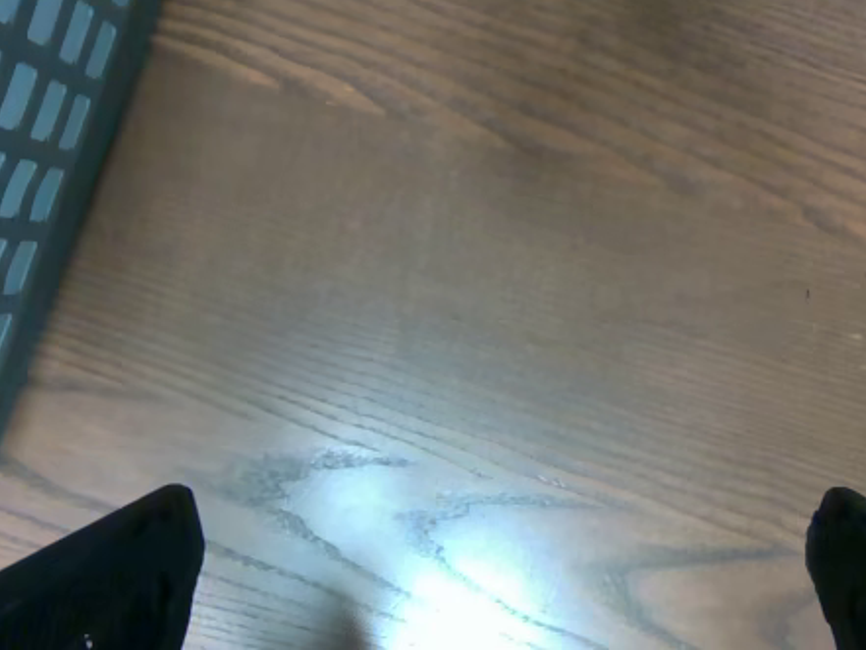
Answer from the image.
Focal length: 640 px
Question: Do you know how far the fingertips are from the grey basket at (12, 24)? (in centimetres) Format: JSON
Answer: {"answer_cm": 27.0}

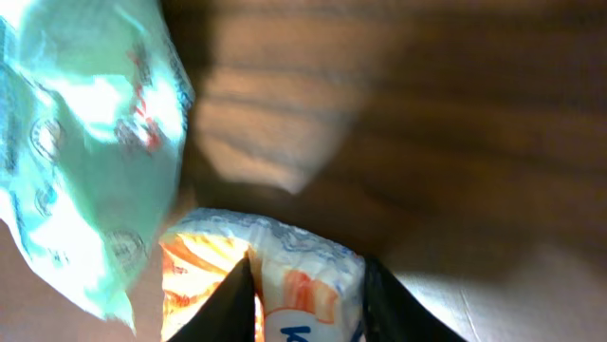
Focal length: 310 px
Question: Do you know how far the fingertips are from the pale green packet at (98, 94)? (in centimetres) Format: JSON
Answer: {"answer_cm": 7.9}

